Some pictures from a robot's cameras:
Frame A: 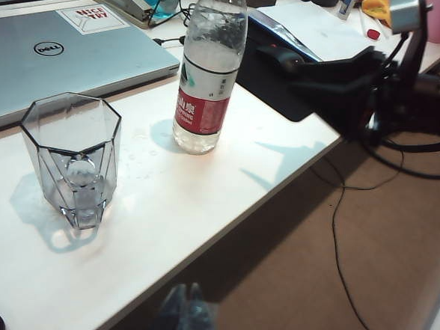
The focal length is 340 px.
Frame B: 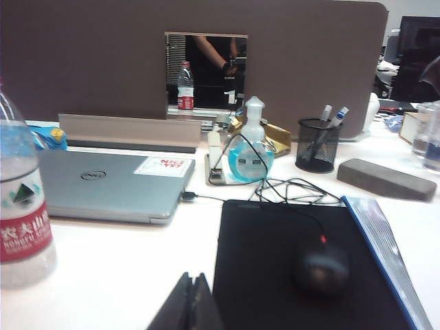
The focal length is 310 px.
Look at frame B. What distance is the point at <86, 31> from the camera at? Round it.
76 cm
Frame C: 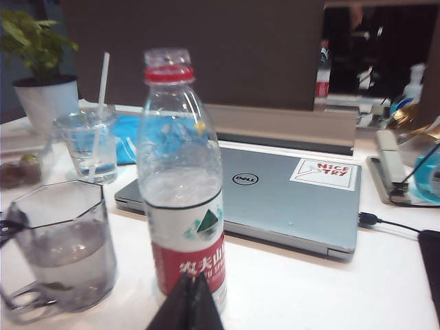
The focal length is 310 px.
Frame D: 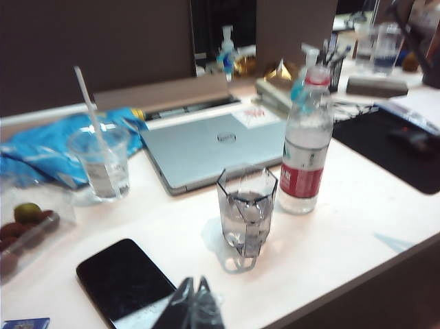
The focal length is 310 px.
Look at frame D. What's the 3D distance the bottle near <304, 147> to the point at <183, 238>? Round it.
22 cm
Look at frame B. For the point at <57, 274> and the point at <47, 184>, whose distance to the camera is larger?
the point at <47, 184>
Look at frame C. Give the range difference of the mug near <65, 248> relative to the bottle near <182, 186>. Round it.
5 cm
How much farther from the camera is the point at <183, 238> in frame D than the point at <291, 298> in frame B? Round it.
14 cm
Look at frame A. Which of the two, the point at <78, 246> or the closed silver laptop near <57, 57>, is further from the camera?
the closed silver laptop near <57, 57>
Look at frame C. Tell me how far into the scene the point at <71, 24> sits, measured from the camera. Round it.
86 cm
